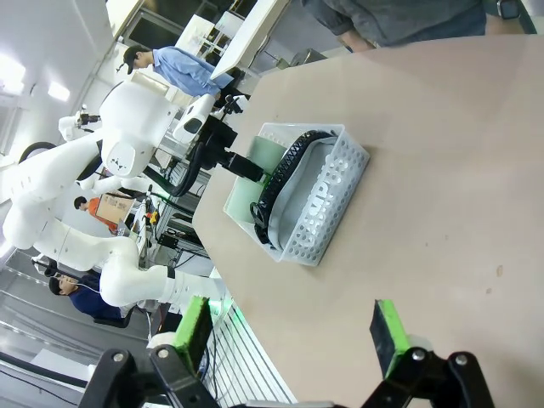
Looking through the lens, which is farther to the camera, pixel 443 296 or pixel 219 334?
pixel 219 334

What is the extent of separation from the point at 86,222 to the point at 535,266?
5.221 meters

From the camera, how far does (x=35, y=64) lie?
2108 millimetres

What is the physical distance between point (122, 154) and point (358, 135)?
407mm

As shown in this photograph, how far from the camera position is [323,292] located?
432 mm

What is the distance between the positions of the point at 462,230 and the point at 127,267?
817 mm

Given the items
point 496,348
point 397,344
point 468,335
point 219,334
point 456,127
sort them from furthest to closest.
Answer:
point 219,334
point 456,127
point 468,335
point 496,348
point 397,344

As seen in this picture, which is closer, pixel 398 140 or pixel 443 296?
pixel 443 296

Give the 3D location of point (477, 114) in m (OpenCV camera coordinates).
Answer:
(0.255, -0.120, 0.312)

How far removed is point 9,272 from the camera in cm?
278.9

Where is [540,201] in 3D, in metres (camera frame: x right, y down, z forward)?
(0.261, -0.009, 0.219)

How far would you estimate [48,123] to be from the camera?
321.8cm

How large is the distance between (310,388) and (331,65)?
0.664 meters

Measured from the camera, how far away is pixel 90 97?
14.784 feet

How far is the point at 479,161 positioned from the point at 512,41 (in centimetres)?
19.6

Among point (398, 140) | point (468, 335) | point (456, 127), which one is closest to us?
point (468, 335)

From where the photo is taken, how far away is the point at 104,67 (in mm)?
4392

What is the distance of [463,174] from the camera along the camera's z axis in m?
0.308

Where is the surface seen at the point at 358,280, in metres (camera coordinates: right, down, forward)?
(0.112, 0.092, 0.387)

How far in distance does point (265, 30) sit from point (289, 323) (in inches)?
63.51

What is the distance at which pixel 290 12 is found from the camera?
11.406ft

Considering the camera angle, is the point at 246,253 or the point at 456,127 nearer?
the point at 456,127

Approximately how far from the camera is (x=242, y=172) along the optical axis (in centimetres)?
52.6
